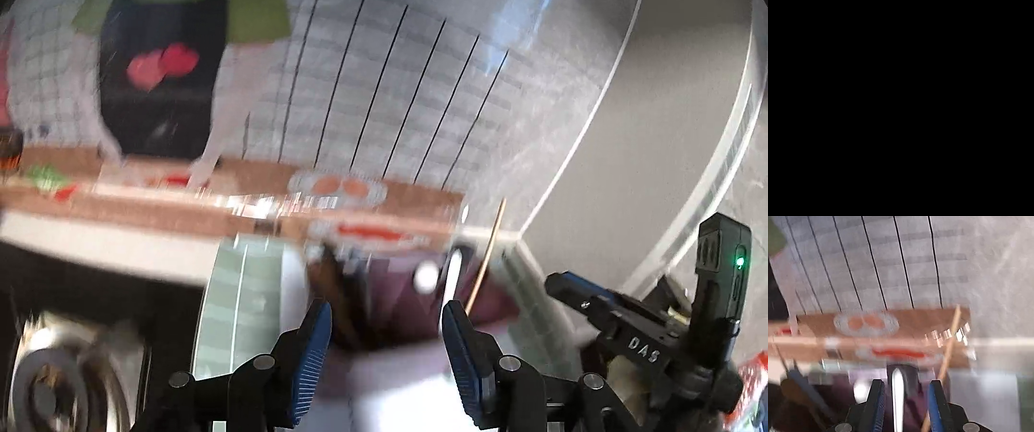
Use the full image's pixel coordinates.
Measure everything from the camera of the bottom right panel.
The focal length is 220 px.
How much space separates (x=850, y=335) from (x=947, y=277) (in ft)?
0.658

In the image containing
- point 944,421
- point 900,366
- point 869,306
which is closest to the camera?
point 944,421

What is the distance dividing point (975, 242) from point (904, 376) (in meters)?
0.169

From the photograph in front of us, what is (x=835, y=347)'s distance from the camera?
396 millimetres

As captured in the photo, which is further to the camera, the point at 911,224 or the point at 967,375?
the point at 967,375

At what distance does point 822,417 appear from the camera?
9.19 inches

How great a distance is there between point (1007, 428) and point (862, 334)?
0.268m

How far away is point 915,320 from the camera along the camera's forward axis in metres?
0.326

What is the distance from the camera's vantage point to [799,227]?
0.278 m

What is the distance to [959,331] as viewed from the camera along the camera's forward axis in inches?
12.26

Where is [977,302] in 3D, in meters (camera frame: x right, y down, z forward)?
(0.101, -0.029, 0.280)

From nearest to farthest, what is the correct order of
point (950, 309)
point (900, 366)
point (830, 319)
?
point (900, 366)
point (950, 309)
point (830, 319)

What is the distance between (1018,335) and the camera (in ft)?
0.953

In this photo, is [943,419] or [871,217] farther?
[871,217]

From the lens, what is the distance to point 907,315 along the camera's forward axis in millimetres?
323

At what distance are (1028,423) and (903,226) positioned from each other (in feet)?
0.992

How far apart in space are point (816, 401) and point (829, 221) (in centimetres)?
22.9

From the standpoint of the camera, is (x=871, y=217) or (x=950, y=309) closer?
(x=871, y=217)

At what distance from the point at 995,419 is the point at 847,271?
0.964ft

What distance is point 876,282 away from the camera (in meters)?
0.304

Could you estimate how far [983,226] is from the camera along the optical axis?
22.1cm

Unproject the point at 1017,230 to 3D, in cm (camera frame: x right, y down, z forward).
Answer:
(13.1, -10.8, 21.0)

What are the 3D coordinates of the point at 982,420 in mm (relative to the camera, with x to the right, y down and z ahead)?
(110, 131, 266)
